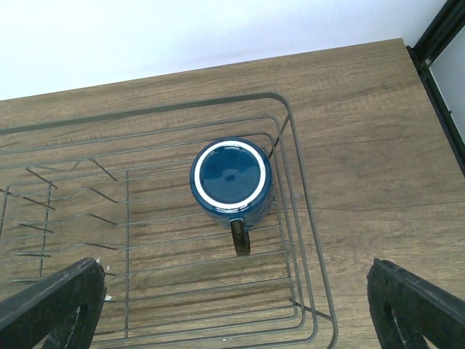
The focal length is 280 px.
Question: If each half of the frame held a separate inventory, which half's inventory, left or right, would be missing the dish rack located at (115, 203)?
Answer: right

Question: If you push the dish rack located at (115, 203) toward the centre of the photo, on which side of it are you, left or right?
Answer: left

